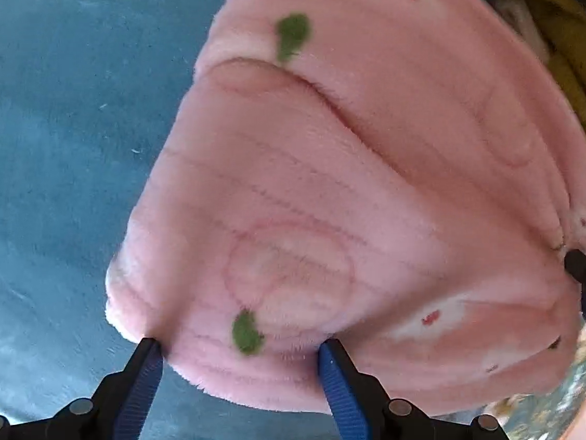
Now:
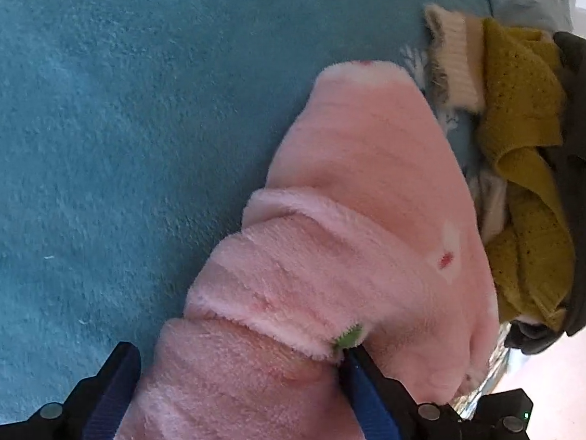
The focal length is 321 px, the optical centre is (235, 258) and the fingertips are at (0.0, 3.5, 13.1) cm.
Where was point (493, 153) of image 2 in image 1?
out of view
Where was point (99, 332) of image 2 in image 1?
[149, 158]
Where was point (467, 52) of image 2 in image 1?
out of view
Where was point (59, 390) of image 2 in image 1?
[118, 225]
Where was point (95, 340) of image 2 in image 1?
[147, 166]
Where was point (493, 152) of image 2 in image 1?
out of view
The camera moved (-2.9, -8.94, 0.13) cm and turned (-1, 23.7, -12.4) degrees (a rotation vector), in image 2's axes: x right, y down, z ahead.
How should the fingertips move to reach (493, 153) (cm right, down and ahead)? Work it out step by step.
Match in image 1: out of view, so can't triangulate
Depth by eye ≈ 20.2 cm
Right of the camera ≈ 22.7 cm
Down from the camera ≈ -9.2 cm
Offset = (right, down, depth) - fingertips = (22.7, -9.2, 20.2) - (0.0, 3.5, 13.1) = (22.7, -12.7, 7.1) cm
Between the fingers? no
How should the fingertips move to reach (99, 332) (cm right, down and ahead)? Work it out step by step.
Match in image 1: (149, 158)
Lens distortion: large, but it has little effect on this depth
Without the rotation = (149, 158) rotated by (1, -23.7, 12.4) degrees = (11, 93)
Shift in y = 93 - 332 = -239 px
Pixels from centre = 93 - 258 = -165 px
Depth = (focal length * move down - pixels from centre * move ahead) / shift = (321 * (-8.94) - (-165) * 0.13) / (-239) = (-2869.74 - (-21.45)) / (-239) = -2848.29 / (-239) = 11.9 cm
Right of the camera ≈ -5.5 cm
Down from the camera ≈ 3.0 cm
Offset = (right, down, depth) - fingertips = (-5.5, 3.0, 11.9) - (0.0, 3.5, 13.1) = (-5.5, -0.5, -1.2) cm
Between the fingers? no
